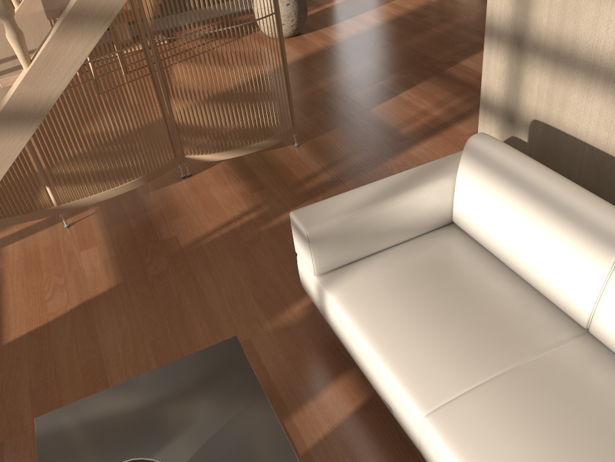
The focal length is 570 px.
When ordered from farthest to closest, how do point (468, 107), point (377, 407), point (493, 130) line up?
1. point (468, 107)
2. point (493, 130)
3. point (377, 407)

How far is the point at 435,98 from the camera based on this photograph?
4098mm

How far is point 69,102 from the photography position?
2.96m

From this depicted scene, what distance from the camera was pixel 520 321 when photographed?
71.1 inches

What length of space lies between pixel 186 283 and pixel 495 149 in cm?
156

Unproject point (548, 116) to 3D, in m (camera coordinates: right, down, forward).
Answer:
(0.97, -0.46, 2.30)

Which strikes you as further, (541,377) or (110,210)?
(110,210)

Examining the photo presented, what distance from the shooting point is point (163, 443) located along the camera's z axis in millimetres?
1717

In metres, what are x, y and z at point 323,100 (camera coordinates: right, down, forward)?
(0.12, -0.98, 4.30)

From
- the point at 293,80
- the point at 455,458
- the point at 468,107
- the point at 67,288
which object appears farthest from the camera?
the point at 293,80

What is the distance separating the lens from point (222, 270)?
2.82 metres

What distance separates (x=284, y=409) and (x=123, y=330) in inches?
35.0

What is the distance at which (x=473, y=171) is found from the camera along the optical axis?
209 centimetres

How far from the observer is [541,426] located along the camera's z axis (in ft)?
4.94

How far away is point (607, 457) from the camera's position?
1.41 meters

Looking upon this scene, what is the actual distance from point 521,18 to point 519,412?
153 cm

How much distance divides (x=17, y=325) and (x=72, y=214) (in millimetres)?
909

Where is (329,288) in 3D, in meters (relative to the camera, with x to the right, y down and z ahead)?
(0.08, 0.21, 2.07)

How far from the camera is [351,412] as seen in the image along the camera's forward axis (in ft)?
6.81

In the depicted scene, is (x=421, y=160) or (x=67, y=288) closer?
(x=67, y=288)

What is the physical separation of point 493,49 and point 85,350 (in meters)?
2.19

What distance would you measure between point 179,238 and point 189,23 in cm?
404

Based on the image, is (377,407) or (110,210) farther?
(110,210)
